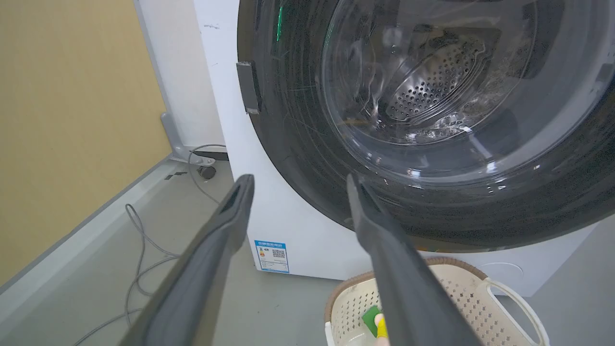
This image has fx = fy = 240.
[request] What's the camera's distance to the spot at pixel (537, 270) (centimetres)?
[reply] 42.4 cm
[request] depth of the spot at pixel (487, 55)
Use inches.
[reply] 12.3 in
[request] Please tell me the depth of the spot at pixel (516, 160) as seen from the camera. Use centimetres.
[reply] 32.4 cm
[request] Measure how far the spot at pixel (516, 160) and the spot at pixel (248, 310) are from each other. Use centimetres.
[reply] 58.1 cm
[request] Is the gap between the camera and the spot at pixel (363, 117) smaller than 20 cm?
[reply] No
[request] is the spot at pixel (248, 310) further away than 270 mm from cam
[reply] Yes
